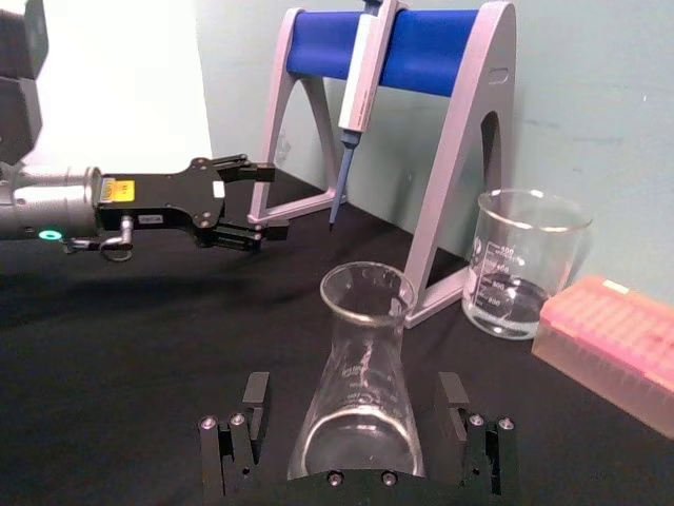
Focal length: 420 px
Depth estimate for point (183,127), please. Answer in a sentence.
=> Looking through the camera, point (183,127) is about 1.034 meters away.
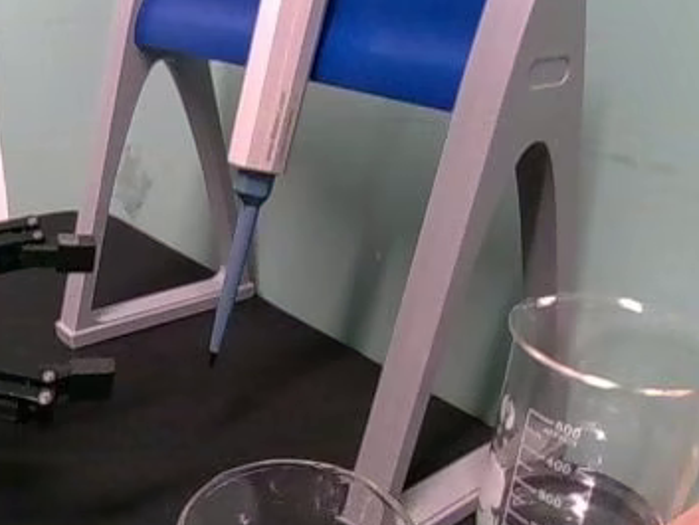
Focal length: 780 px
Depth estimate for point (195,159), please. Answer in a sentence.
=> Looking through the camera, point (195,159) is about 0.673 meters away.
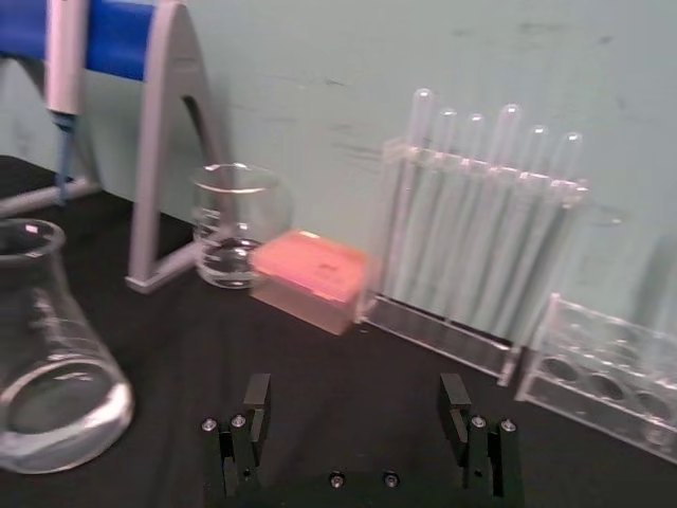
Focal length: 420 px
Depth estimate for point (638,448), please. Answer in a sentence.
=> Looking through the camera, point (638,448) is about 0.326 meters away.
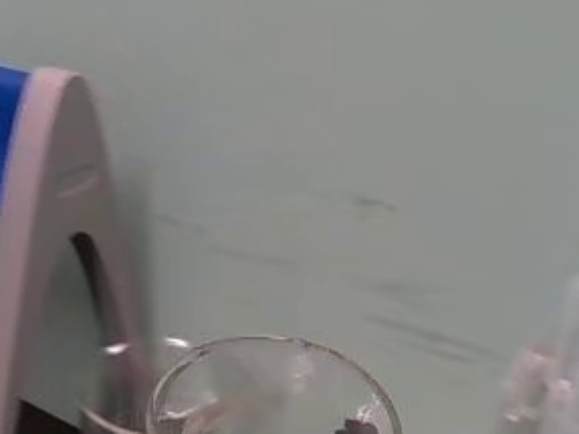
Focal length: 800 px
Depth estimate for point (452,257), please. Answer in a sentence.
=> Looking through the camera, point (452,257) is about 0.381 meters away.
